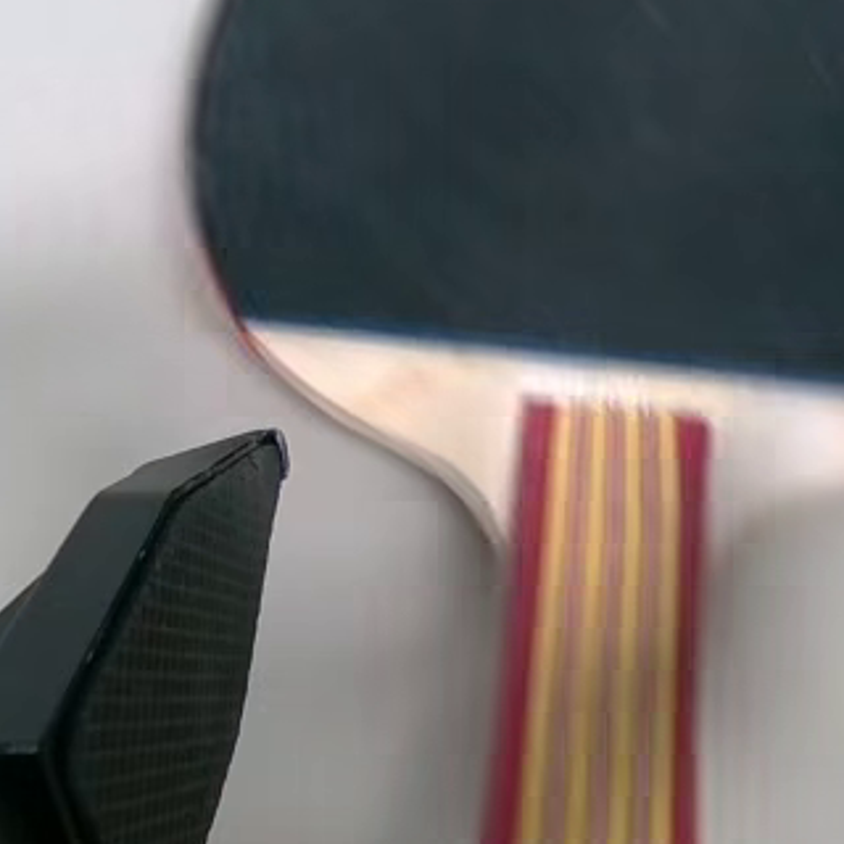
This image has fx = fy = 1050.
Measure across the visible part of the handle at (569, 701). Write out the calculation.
Physical span ≈ 2.5 cm
Edges: (501, 698), (695, 709)
Span in pixels = sqrt((695 - 501)^2 + (709 - 698)^2) = 194 px
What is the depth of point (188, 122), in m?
0.17
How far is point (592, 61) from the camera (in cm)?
17.1
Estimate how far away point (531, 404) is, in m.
0.15
